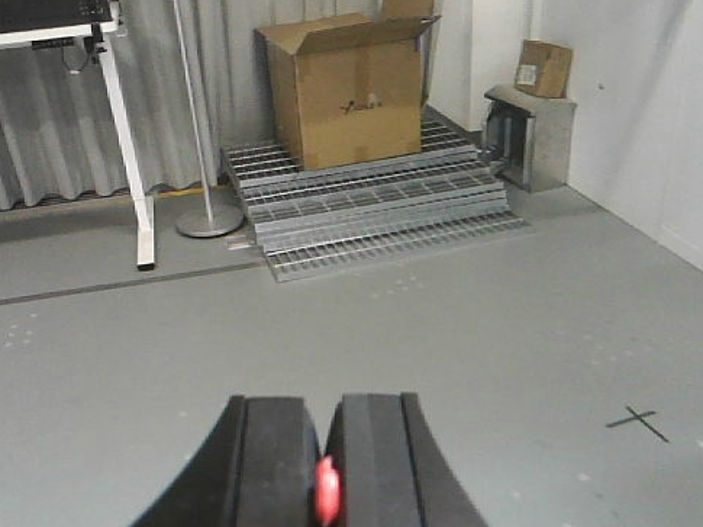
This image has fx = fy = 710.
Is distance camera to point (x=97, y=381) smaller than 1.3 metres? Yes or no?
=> No.
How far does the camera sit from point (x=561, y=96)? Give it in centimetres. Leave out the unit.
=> 284.4
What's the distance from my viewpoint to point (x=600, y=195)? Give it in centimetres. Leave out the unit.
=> 276.5
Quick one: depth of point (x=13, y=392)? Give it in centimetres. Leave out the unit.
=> 188.7
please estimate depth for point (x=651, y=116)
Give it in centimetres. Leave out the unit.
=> 241.1
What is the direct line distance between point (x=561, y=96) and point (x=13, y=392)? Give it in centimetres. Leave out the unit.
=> 220.6
